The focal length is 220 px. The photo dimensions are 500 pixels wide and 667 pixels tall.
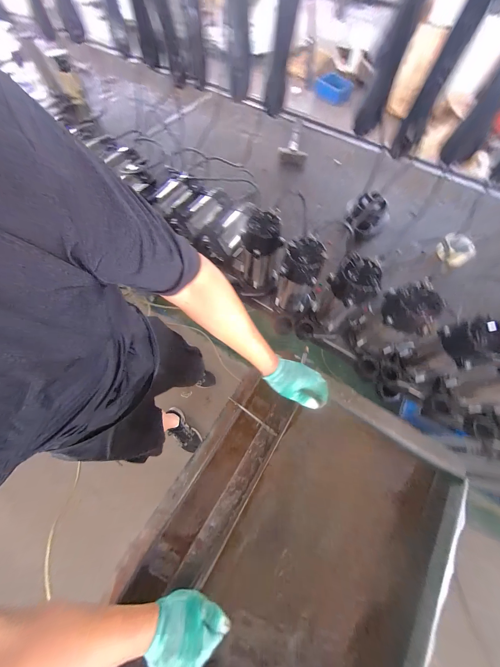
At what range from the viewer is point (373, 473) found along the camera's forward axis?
631mm

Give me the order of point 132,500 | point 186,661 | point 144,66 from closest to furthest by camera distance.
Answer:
point 186,661 → point 144,66 → point 132,500

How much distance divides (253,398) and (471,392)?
56.2 cm

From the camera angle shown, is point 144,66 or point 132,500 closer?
point 144,66

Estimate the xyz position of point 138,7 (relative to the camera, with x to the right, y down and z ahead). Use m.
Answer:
(-0.284, -0.830, 0.556)

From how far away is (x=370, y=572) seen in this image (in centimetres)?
52.3

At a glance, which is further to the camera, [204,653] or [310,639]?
[310,639]

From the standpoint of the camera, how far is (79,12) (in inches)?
25.31

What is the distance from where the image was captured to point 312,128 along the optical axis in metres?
1.070

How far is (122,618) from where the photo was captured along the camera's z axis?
0.332 metres

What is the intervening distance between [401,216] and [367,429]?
2.646 ft

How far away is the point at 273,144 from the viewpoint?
1.019m

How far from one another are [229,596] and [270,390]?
50.8cm

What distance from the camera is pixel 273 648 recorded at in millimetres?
481

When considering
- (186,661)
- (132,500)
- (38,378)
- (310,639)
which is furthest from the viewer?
(132,500)

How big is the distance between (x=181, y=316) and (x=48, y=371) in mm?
1280

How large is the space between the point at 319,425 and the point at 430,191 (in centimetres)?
89.8

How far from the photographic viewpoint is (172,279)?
0.309 metres

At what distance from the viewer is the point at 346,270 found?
475 mm

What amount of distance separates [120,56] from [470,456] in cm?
175.5

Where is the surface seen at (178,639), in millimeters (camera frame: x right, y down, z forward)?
(-114, 490, 350)

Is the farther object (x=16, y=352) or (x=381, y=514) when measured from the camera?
(x=381, y=514)

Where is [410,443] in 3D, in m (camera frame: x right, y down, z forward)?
(0.411, 0.281, 0.559)
